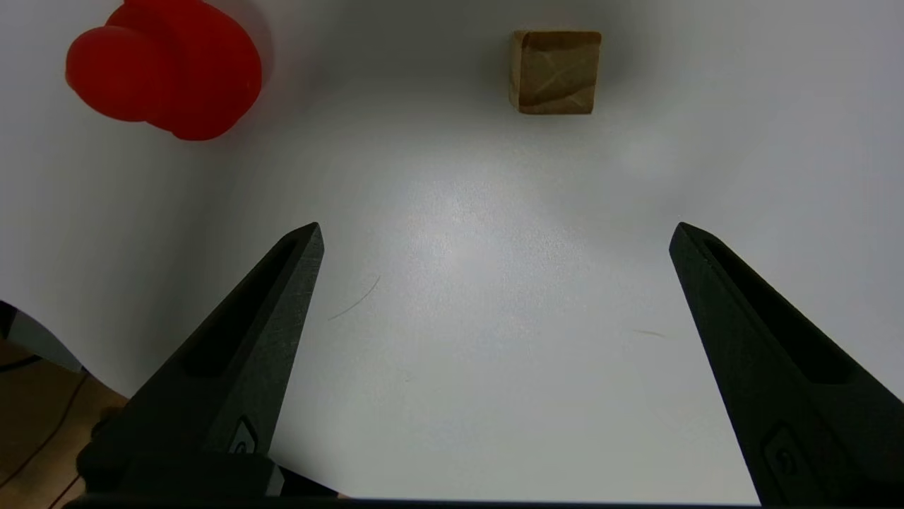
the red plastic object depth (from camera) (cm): 14.0
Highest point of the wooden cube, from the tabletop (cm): 2.9
